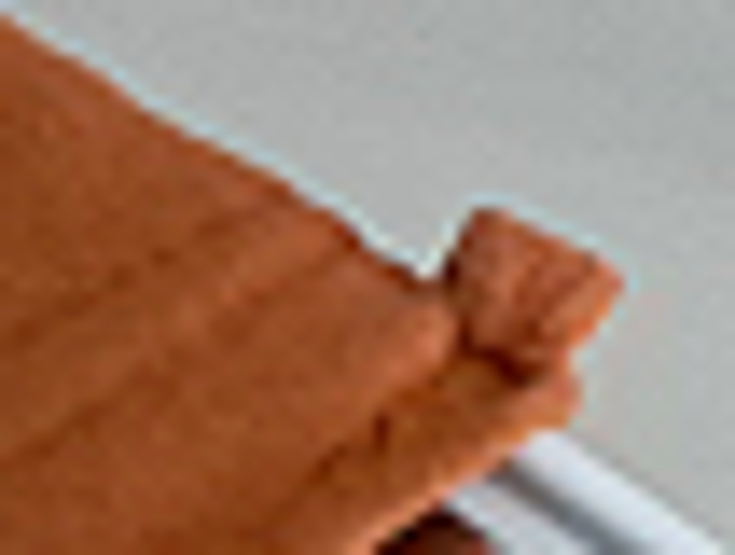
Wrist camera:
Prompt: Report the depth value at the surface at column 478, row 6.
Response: 218 millimetres

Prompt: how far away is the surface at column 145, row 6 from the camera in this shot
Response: 225 millimetres

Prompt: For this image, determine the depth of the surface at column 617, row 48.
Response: 214 millimetres

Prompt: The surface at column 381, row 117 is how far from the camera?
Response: 210 millimetres

